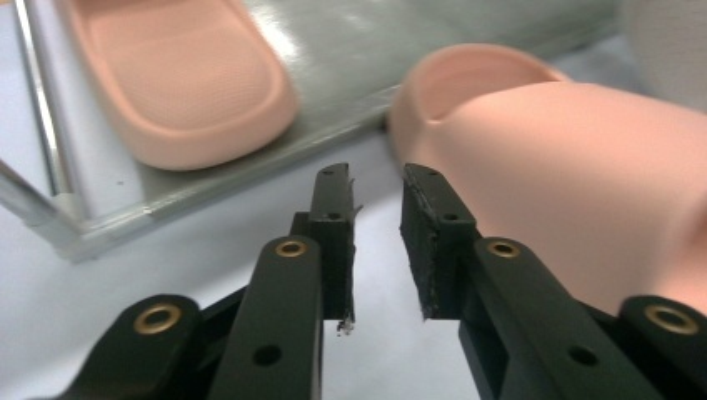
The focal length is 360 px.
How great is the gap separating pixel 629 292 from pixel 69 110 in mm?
258

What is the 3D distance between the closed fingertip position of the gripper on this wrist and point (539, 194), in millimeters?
55

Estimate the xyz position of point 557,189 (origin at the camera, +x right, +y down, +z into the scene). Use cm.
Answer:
(6.7, -0.4, 11.8)

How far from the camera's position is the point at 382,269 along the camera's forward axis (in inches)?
6.32

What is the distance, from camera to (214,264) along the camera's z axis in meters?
0.156

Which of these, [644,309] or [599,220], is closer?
[644,309]

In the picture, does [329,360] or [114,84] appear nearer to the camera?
[329,360]

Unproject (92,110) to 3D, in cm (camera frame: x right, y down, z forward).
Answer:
(-14.0, -4.8, 19.2)

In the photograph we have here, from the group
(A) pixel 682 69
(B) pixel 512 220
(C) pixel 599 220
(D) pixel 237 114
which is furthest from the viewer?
(A) pixel 682 69

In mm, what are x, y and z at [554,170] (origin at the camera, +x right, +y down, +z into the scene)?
(66, -10, 118)

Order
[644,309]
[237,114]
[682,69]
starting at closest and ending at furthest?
[644,309], [237,114], [682,69]

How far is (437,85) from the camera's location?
0.586ft

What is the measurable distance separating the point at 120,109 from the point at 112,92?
1.1cm

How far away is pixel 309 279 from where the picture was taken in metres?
0.067

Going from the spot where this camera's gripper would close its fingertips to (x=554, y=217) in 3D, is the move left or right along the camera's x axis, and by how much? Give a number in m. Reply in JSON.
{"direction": "right", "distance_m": 0.057}

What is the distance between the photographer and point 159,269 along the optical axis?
0.500 feet

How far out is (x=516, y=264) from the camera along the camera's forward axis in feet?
0.234

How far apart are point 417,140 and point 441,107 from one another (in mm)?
24

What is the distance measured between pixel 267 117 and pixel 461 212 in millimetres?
112

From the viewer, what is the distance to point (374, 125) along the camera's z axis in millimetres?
201

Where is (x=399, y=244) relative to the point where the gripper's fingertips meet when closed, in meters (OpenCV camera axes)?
(0.011, 0.018, 0.056)

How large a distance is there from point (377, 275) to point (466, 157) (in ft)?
0.205

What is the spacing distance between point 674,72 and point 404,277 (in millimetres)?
181

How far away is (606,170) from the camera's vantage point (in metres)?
0.108

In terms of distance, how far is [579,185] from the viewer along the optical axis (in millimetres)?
112

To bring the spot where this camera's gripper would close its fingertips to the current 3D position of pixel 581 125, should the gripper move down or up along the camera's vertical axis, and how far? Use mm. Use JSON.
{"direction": "up", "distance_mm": 27}

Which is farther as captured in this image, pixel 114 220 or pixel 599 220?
pixel 114 220
